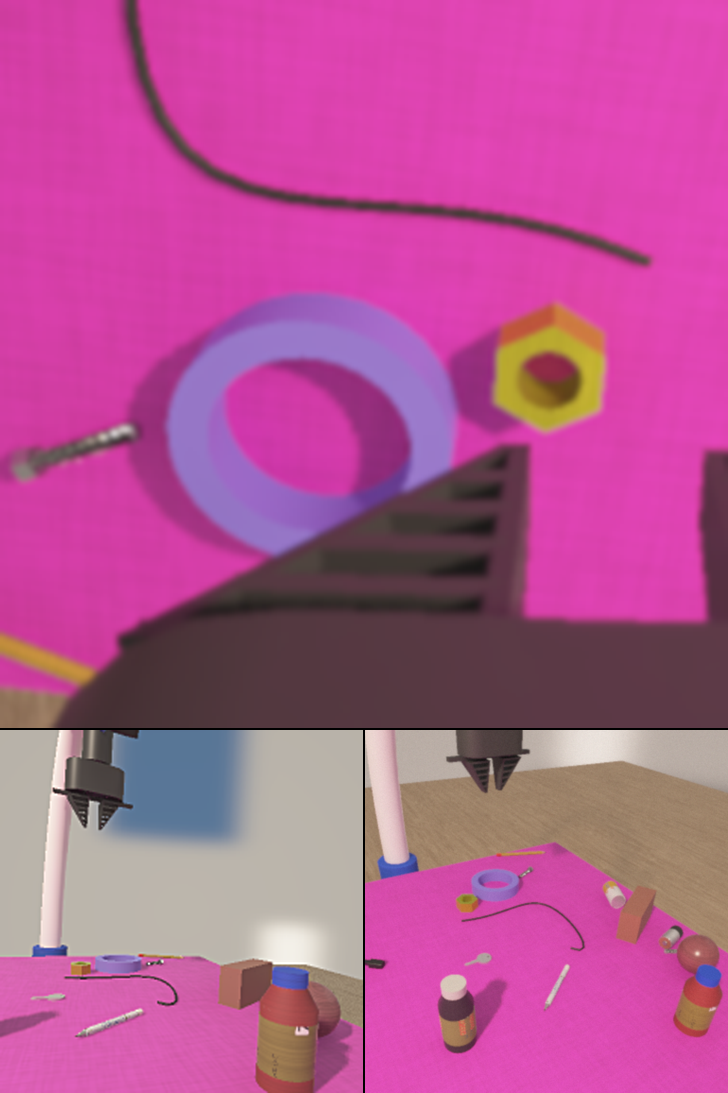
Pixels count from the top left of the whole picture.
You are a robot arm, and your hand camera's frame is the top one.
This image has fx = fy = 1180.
distance from camera to the bolt at column 67, row 452?
0.484 m, roughly.
Does pixel column 595, row 348 or pixel column 98, row 649 sit farther from the camera?
Pixel column 98, row 649 is farther.
Along the viewing direction, how far away is the nut at column 549, row 395?
0.436 m from the camera.
I want to know how far pixel column 572, row 244 is from the camera.
That's 0.416 m.
Find the real distance, not the image one, between the bolt at column 67, row 452 and the nut at column 549, row 395.
About 0.189 m apart.
Less than 0.3 m between the lens and pixel column 190, row 263?
no
How far from pixel column 633, row 167 is pixel column 190, row 263?
About 0.165 m apart.
